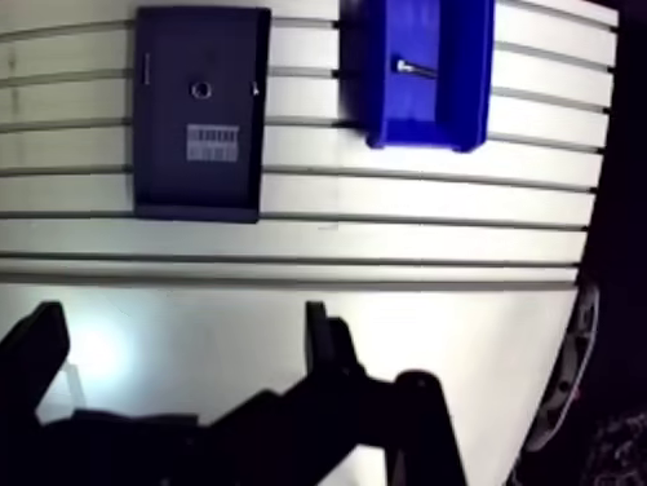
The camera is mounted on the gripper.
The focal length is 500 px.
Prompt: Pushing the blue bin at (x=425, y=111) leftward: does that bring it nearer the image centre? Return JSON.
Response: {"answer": "yes"}

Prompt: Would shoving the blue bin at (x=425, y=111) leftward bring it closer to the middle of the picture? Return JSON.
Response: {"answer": "yes"}

